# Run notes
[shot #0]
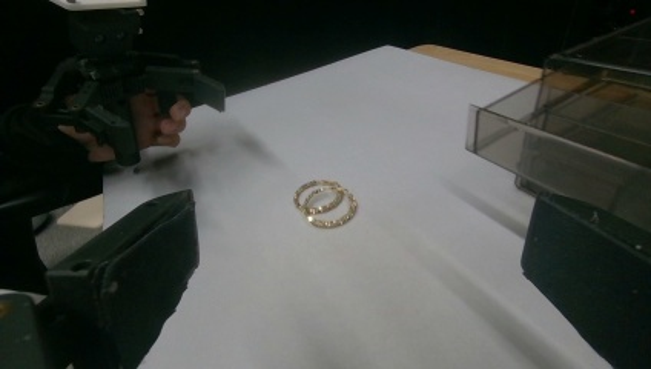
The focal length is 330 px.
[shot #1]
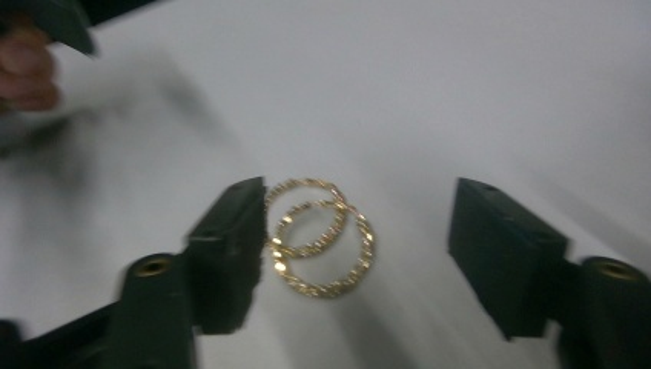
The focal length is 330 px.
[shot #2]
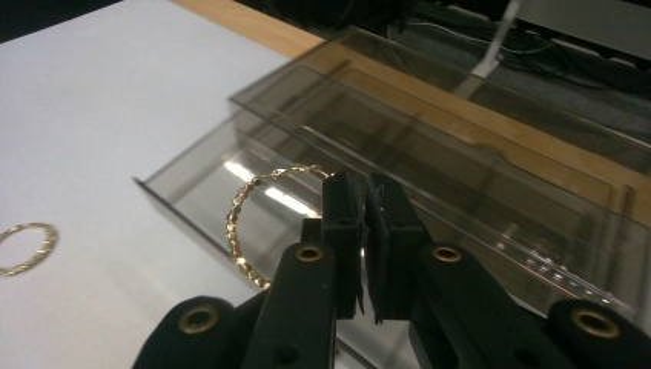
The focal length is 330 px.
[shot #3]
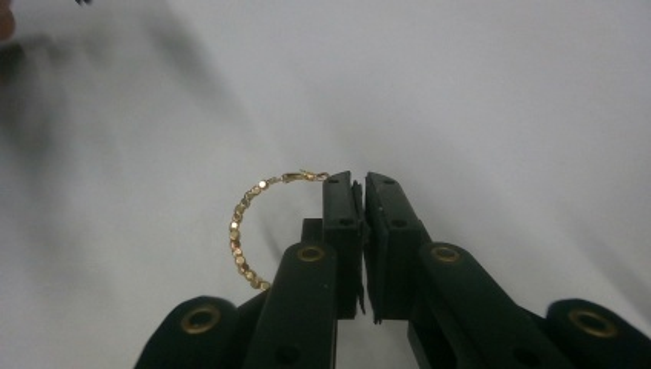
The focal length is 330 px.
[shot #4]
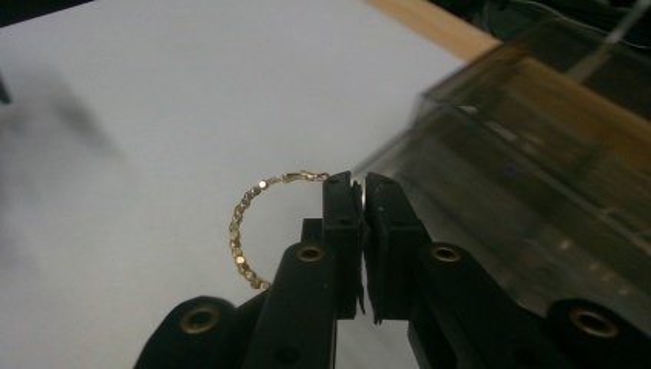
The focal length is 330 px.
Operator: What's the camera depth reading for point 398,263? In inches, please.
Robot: 3.1 inches
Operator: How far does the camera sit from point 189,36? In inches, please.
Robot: 14.1 inches
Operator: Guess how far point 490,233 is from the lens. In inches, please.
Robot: 7.5 inches
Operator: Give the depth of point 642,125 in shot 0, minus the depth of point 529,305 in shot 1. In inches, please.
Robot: 4.5 inches
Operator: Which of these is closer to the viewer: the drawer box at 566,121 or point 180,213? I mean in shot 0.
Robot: Point 180,213
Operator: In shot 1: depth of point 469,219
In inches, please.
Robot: 3.5 inches
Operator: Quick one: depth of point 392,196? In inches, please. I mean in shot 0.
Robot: 11.1 inches
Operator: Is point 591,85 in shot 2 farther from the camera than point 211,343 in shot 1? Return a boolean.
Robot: True
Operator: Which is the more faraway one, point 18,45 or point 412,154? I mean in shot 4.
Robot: Point 18,45
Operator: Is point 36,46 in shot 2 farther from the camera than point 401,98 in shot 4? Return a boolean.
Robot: True
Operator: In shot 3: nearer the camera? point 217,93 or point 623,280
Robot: Point 623,280
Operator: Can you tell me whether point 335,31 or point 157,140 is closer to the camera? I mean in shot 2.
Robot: Point 157,140
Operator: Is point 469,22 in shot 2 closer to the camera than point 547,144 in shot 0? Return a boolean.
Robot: False
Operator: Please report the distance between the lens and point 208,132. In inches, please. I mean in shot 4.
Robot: 11.3 inches
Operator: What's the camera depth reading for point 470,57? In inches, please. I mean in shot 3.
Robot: 7.4 inches
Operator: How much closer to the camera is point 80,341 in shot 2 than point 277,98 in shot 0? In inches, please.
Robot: 11.0 inches
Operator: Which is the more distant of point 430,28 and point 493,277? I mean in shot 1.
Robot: Point 430,28
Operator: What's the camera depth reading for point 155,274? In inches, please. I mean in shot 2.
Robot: 9.4 inches
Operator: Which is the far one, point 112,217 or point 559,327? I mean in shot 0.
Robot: Point 112,217
